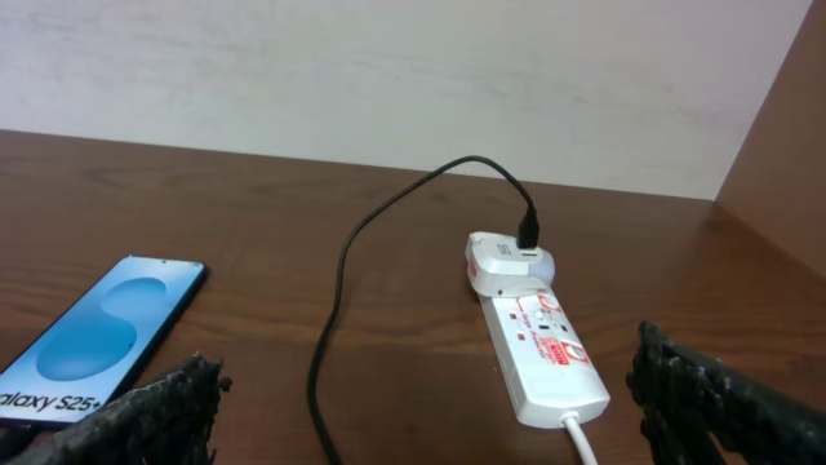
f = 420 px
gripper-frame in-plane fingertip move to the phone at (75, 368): Left 0.202 meters; down 0.108 meters.
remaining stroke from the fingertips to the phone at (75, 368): 0.119 meters.
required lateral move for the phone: Left.
